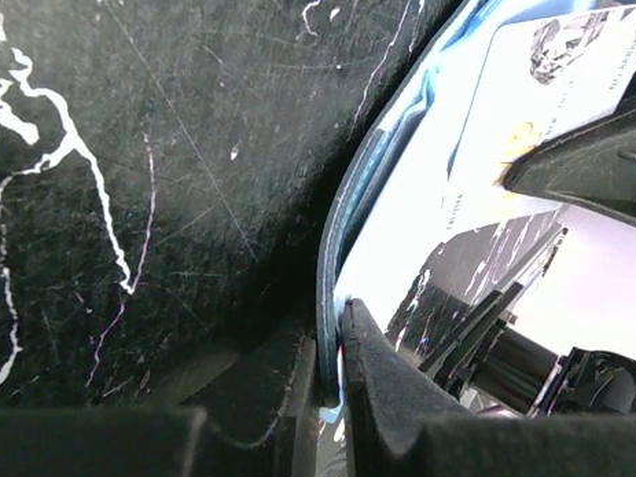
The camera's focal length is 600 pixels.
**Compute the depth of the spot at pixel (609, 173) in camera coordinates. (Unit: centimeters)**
19.7

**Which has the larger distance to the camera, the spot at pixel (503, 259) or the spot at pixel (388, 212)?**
spot at pixel (503, 259)

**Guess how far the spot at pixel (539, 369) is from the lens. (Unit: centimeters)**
47.7

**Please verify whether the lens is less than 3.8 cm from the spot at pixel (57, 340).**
No

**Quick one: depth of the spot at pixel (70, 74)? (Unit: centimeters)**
6.5

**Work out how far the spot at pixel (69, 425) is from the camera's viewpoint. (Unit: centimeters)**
3.4

